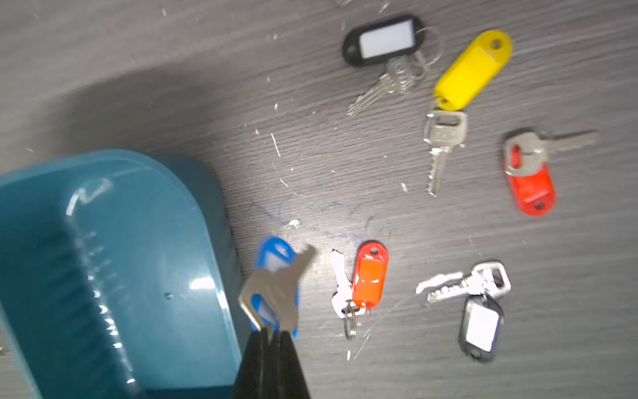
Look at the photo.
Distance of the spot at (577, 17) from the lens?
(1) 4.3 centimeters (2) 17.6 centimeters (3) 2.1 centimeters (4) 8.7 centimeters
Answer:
2
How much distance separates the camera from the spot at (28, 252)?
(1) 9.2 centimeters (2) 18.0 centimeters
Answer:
2
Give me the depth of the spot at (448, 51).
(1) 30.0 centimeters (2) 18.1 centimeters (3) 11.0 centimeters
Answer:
2
